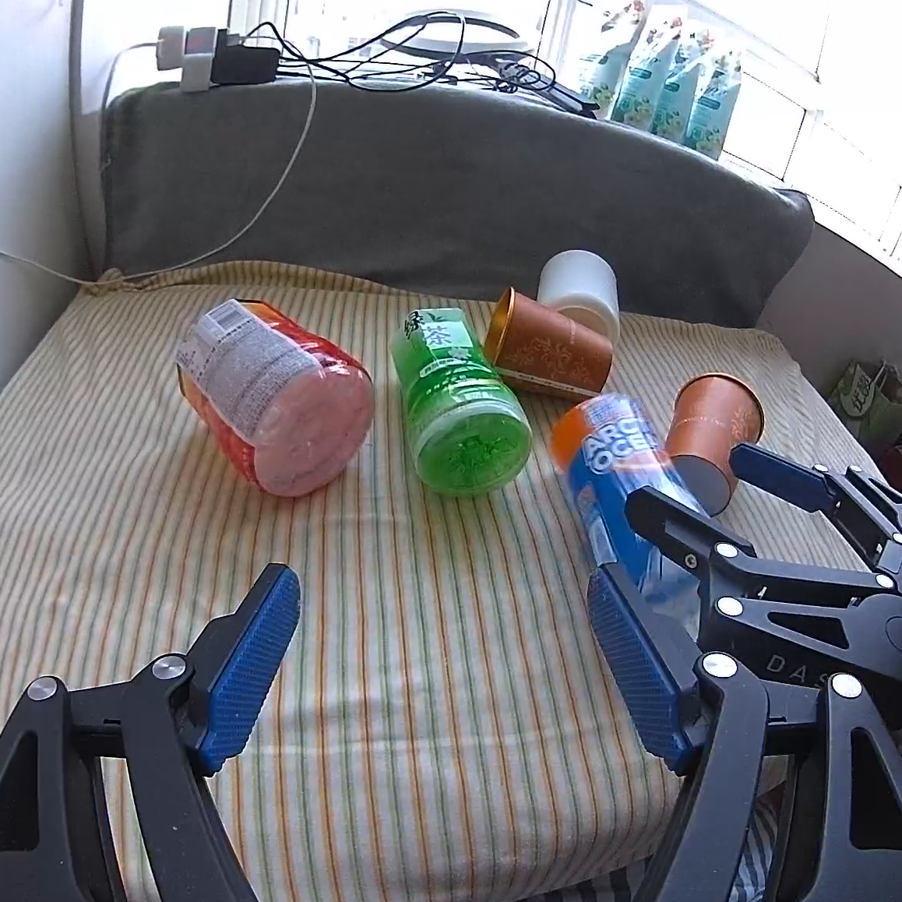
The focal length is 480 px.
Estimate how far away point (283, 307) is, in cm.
39.7
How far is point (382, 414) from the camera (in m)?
0.32
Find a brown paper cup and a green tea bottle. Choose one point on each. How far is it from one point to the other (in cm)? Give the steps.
Brown paper cup: pixel (537, 349), depth ≈ 31.3 cm
Green tea bottle: pixel (468, 434), depth ≈ 24.2 cm
Gap across the image ≈ 7.7 cm
Depth gap = 31.3 − 24.2 = 7.1 cm
Straight-line distance = √(gap across the image² + depth gap²) = √(7.7² + 7.1²) = 10.5 cm
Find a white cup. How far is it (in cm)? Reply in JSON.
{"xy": [576, 283], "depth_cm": 36.0}
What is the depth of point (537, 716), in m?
0.19
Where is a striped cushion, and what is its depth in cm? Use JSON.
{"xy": [442, 746], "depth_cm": 17.3}
